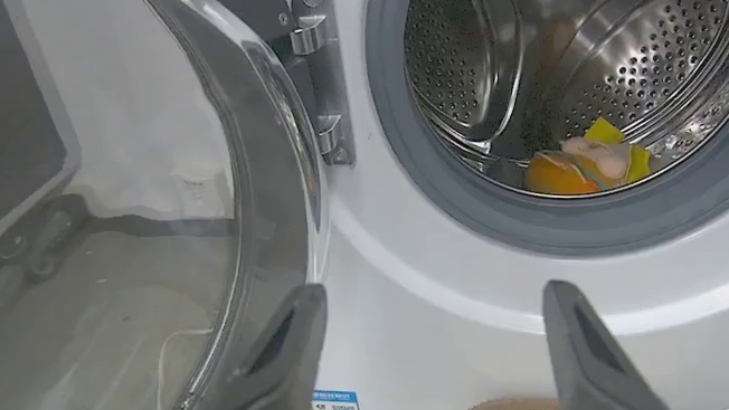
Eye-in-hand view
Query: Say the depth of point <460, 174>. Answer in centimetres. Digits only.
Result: 47.1
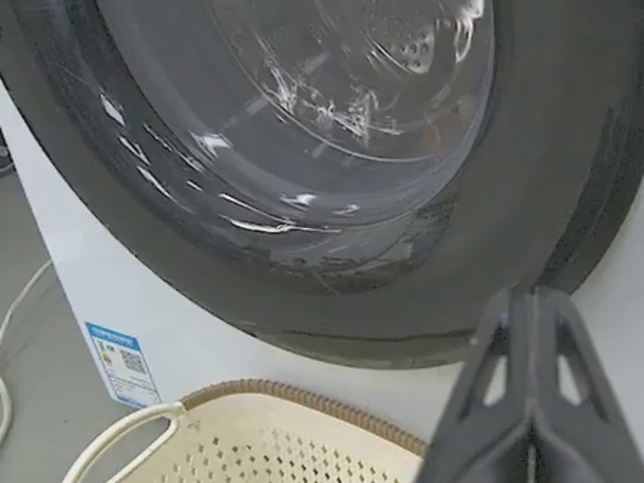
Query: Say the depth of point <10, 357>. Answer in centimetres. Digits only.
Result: 99.4
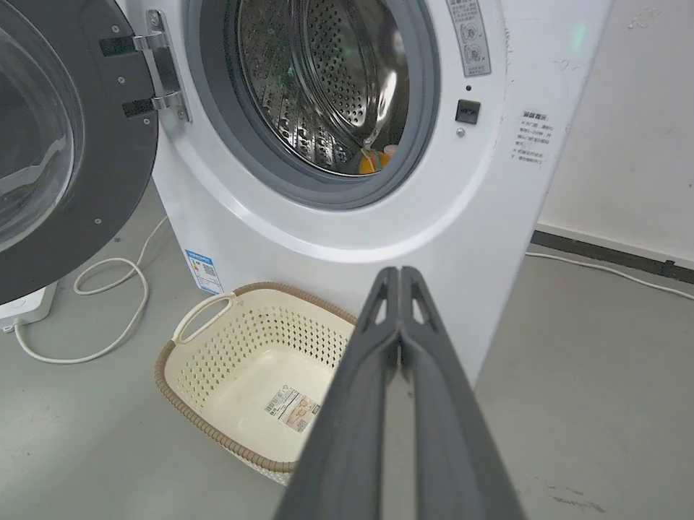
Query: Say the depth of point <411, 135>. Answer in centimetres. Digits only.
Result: 38.6
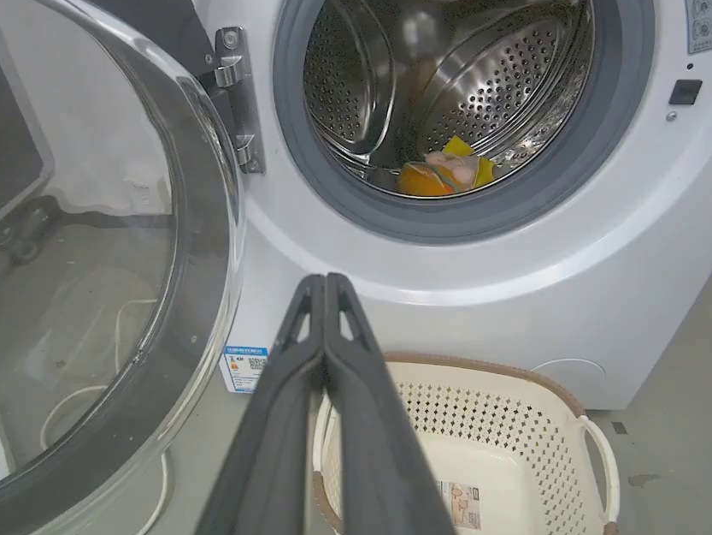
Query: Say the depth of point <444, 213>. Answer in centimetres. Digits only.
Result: 49.7
